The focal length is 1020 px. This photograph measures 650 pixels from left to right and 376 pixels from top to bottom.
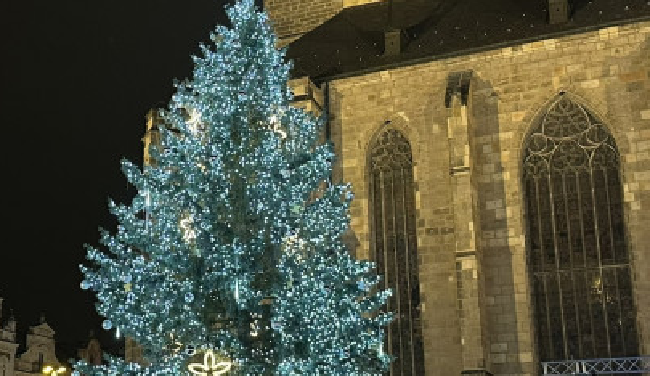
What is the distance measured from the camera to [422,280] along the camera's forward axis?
28315 mm

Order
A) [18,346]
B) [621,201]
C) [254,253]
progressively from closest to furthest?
[254,253] < [621,201] < [18,346]

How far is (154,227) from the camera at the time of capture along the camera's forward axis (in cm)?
1490

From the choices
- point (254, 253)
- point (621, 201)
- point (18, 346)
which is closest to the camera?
point (254, 253)

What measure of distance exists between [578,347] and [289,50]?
42.3ft

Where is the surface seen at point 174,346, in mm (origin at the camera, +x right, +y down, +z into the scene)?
(-2145, 2250, 14330)

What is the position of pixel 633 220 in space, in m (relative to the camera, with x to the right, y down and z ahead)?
(7.98, 0.88, 27.31)

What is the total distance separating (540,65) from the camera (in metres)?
29.1

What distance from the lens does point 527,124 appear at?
28.9 meters

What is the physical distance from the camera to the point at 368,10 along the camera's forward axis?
33.9 m

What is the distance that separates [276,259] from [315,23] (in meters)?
21.2

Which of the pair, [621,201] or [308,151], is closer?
[308,151]

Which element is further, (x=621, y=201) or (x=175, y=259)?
(x=621, y=201)

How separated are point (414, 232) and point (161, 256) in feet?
51.4

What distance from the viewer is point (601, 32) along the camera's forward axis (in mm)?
28541

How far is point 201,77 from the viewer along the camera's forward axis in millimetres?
15472

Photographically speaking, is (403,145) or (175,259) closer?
(175,259)

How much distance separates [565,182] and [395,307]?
5779 millimetres

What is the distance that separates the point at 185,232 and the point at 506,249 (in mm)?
15008

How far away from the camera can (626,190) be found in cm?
2761

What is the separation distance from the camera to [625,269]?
27.5 metres

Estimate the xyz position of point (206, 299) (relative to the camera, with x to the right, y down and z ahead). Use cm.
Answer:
(-169, 159, 1441)

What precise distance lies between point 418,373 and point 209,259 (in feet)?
51.2
